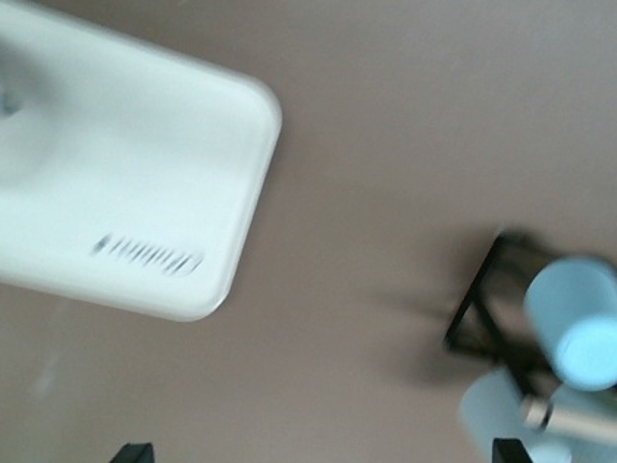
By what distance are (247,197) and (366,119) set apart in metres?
0.12

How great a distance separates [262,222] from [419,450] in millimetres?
328

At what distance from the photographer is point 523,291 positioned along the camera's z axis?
21.23 inches

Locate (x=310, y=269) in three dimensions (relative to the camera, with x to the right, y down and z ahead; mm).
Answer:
(3, 35, 522)

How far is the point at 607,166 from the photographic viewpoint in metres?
0.49

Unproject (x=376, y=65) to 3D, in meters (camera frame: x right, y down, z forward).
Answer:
(0.054, -0.131, 0.446)

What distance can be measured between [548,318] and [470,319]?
14.9 cm

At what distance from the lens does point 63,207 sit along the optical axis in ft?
1.59

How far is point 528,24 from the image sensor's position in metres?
0.44

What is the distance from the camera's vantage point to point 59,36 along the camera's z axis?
0.43 m

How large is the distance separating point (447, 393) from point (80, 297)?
37.4 centimetres

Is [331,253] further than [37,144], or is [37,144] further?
[331,253]

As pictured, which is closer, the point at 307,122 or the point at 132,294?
the point at 307,122

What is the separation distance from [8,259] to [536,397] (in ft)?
1.44

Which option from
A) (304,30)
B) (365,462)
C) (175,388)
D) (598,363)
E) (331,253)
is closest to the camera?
(598,363)

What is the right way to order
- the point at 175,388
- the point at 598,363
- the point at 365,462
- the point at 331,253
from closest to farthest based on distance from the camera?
the point at 598,363 → the point at 331,253 → the point at 175,388 → the point at 365,462

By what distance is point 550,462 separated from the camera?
0.41 metres

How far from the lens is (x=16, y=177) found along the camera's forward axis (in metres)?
0.47

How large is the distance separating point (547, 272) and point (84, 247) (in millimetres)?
381

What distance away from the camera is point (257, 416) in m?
0.59

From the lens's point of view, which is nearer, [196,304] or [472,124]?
[472,124]

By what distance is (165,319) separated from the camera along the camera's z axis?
53.7cm

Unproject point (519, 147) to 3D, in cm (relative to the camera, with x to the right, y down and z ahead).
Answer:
(18.3, -7.3, 48.0)
